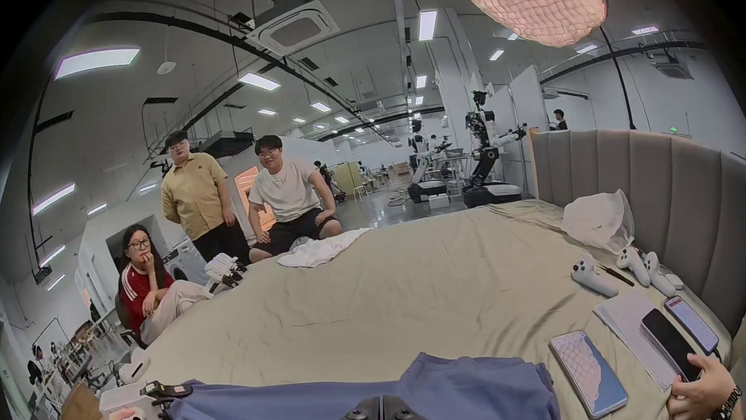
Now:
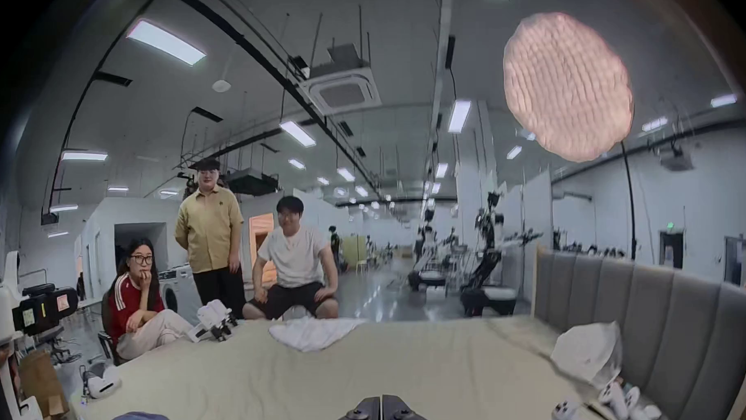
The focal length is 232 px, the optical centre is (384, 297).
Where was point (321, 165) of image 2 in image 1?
[292, 106]
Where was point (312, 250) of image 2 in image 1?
[301, 179]
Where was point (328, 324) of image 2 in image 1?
[333, 240]
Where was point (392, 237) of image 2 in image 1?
[384, 158]
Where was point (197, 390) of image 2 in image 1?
[218, 331]
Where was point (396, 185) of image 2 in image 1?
[377, 106]
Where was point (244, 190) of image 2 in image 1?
[221, 154]
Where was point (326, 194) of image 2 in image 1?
[306, 132]
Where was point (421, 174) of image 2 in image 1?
[400, 90]
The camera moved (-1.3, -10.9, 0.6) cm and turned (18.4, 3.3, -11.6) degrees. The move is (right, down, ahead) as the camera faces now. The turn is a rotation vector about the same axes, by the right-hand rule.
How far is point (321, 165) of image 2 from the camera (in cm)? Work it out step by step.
Match in image 1: (292, 106)
Lens distortion: too large to triangulate
Depth by eye ~ 688.1 cm
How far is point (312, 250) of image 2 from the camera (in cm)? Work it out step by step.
Match in image 1: (301, 179)
Lens distortion: too large to triangulate
Depth by eye ~ 171.2 cm
